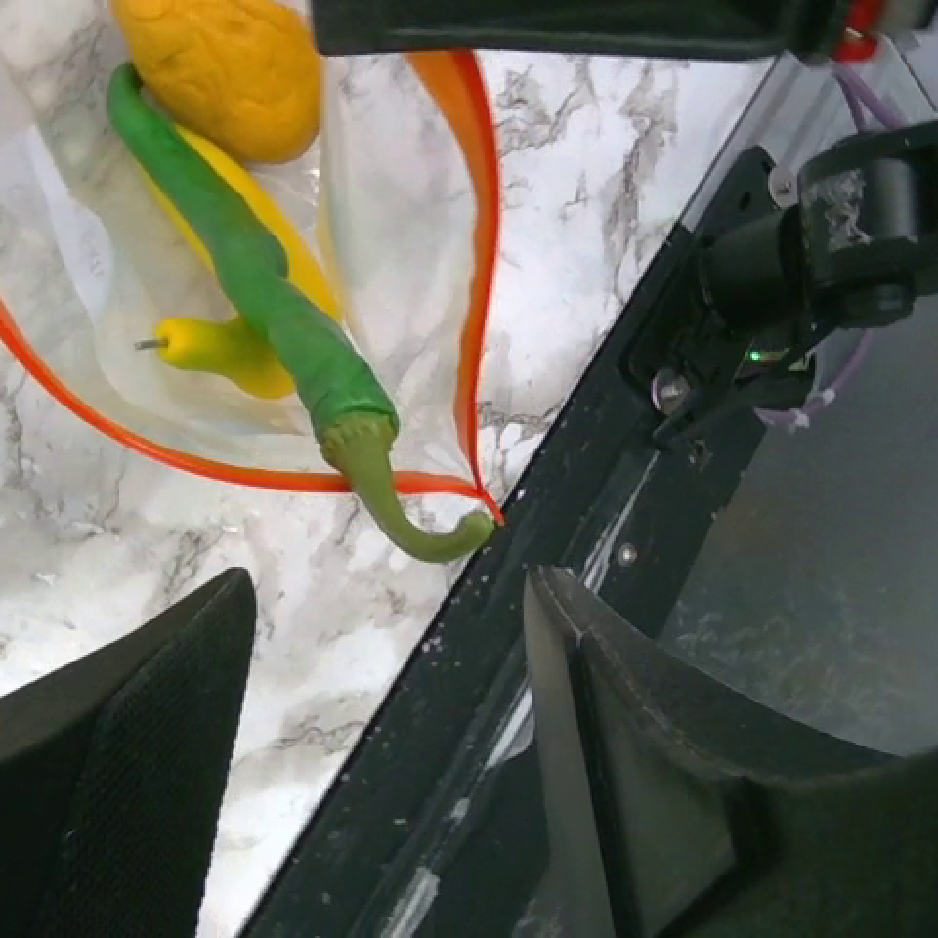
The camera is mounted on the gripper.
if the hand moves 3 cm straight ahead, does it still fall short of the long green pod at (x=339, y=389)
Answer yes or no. Yes.
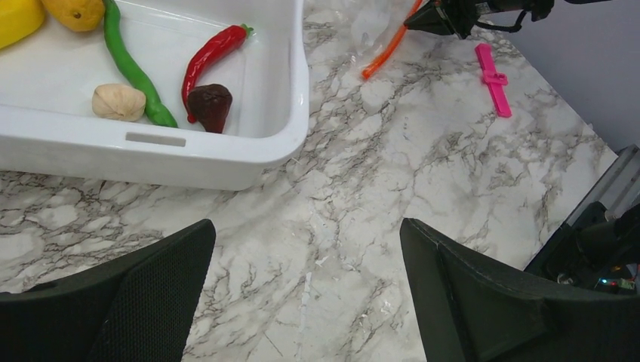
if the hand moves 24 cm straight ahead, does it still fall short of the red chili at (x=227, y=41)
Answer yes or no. Yes.
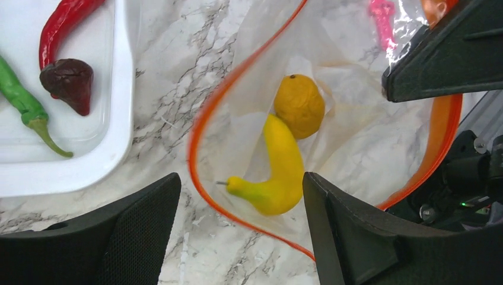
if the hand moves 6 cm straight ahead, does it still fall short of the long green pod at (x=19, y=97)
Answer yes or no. Yes.
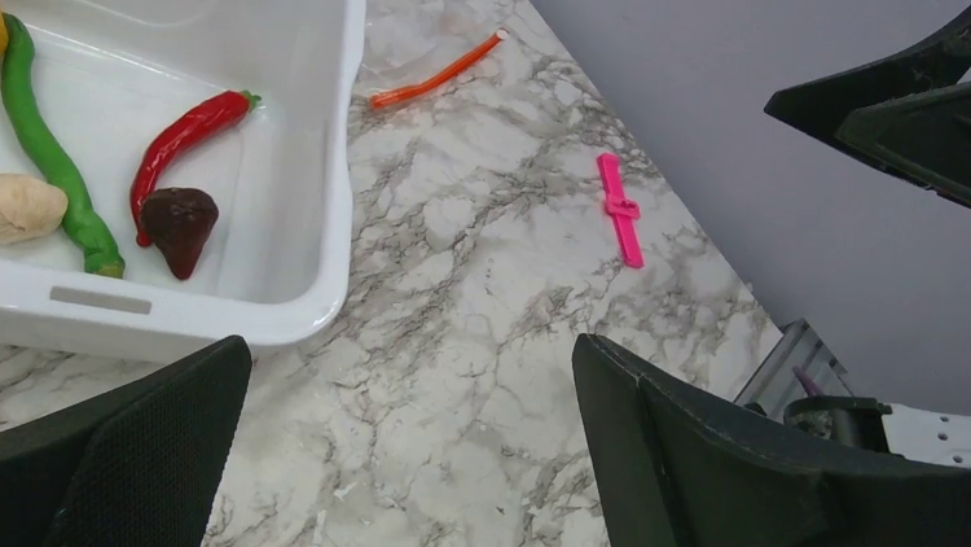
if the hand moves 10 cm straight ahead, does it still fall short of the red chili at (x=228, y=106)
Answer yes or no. Yes.
